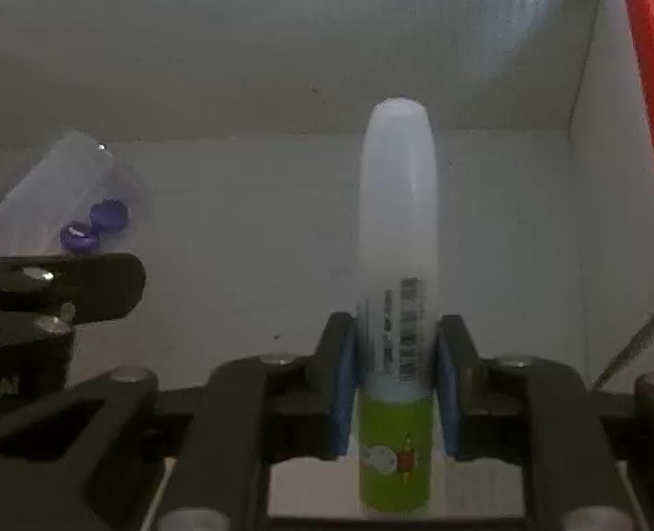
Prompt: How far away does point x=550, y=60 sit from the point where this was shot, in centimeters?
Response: 21.5

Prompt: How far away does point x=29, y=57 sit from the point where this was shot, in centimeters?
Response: 23.2

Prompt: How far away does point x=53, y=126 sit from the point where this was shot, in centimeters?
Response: 27.3

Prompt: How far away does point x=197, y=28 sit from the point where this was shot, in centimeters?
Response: 21.6

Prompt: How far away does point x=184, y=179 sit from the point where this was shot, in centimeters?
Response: 26.8

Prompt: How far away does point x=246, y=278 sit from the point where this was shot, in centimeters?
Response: 25.0

